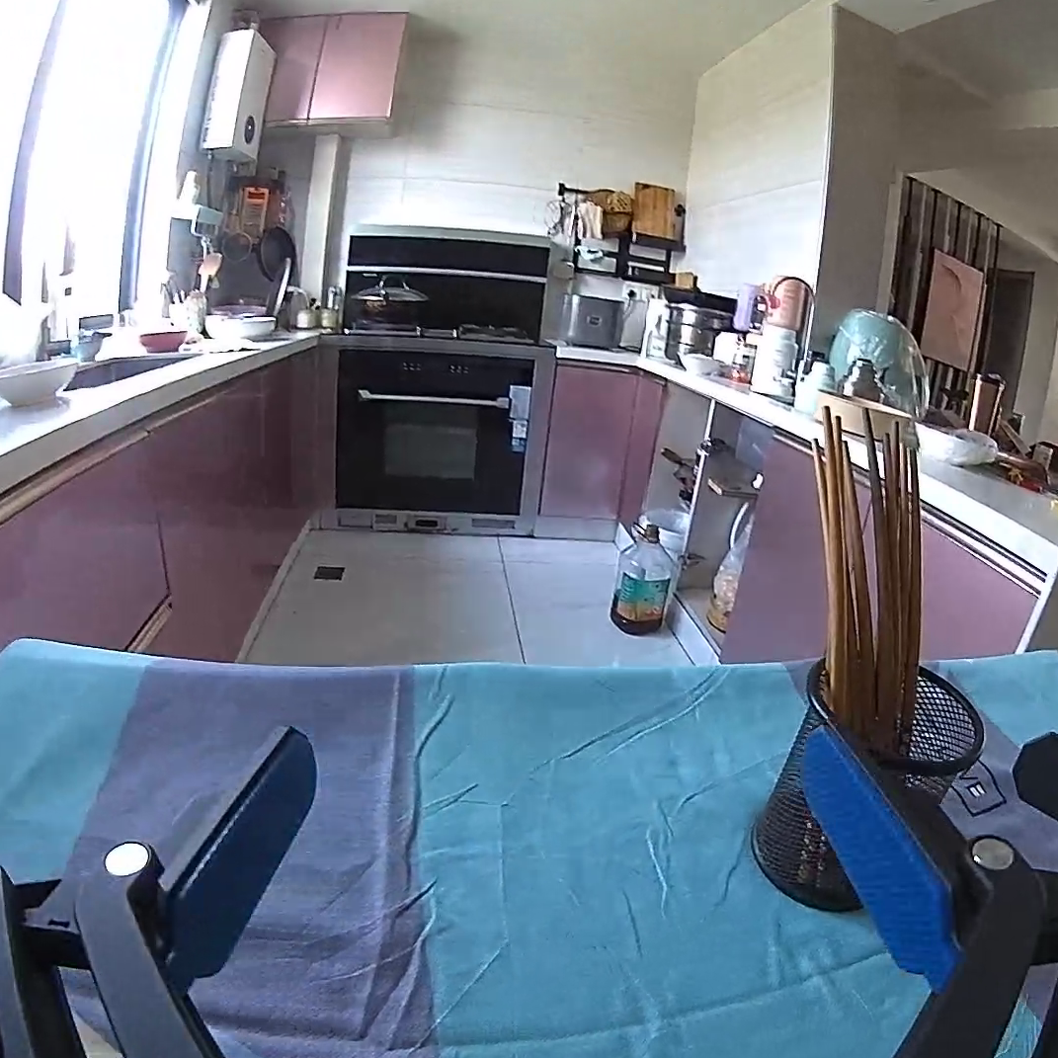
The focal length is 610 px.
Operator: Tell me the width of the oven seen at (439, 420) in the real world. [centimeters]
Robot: Roughly 81.8 cm.
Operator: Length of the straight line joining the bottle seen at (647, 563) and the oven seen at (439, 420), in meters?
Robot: Around 0.999 m.
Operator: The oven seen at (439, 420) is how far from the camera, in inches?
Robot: Its depth is about 88.9 in.
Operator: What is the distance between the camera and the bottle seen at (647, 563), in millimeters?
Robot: About 1833 mm from the camera.
